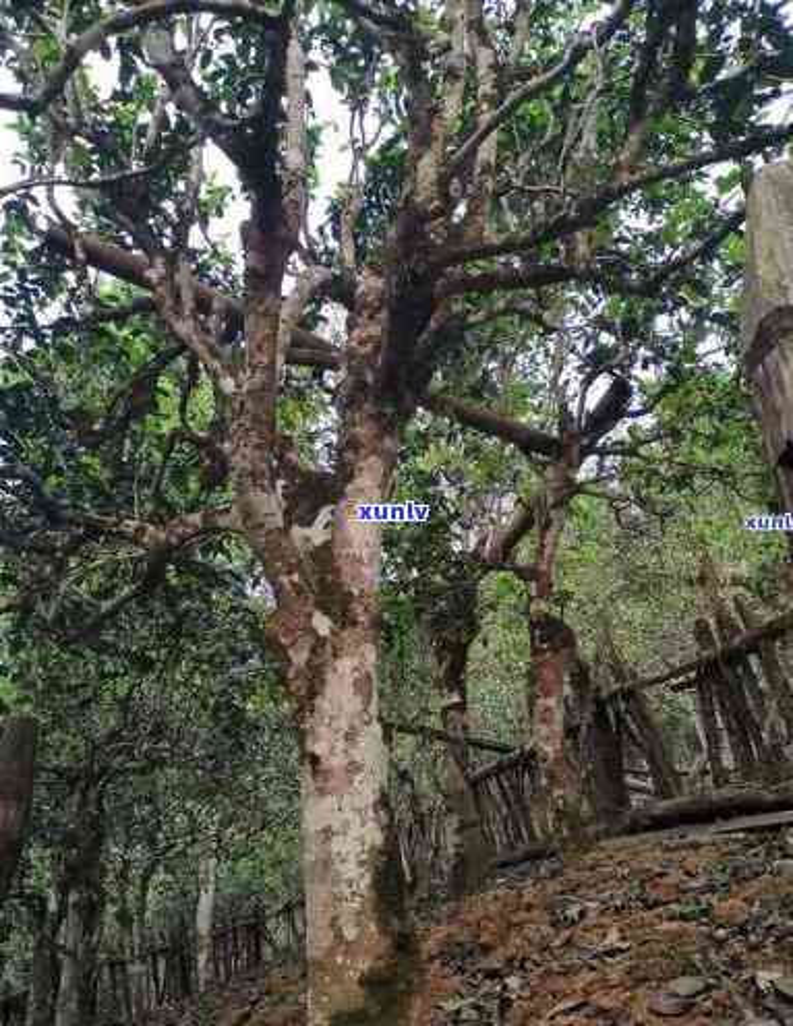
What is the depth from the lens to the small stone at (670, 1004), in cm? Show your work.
Opposite edges: (651, 997), (689, 1009)
Actual size parallel to the image plane ≈ 17.1 cm
Size in pixels = sqrt((689 - 651)^2 + (1009 - 997)^2) = 40 px
Focal length ≈ 860 px
Distance from the camera = focal length * actual size / size in pixels = 860 * 17.1 / 40 = 367.7 cm
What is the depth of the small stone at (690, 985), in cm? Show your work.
Opposite edges: (667, 987), (706, 986)
Actual size parallel to the image plane ≈ 17.7 cm
Size in pixels = sqrt((706 - 667)^2 + (987 - 986)^2) = 39 px
Distance from the camera = focal length * actual size / size in pixels = 860 * 17.7 / 39 = 390.3 cm
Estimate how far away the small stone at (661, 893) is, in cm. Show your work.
Opposite edges: (644, 894), (679, 894)
Actual size parallel to the image plane ≈ 23.0 cm
Size in pixels = 679 - 644 = 35 px
Distance from the camera = focal length * actual size / size in pixels = 860 * 23.0 / 35 = 565.1 cm
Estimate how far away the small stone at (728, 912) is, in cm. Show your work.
Opposite edges: (712, 912), (749, 912)
Actual size parallel to the image plane ≈ 20.1 cm
Size in pixels = 749 - 712 = 37 px
Distance from the camera = focal length * actual size / size in pixels = 860 * 20.1 / 37 = 467.2 cm
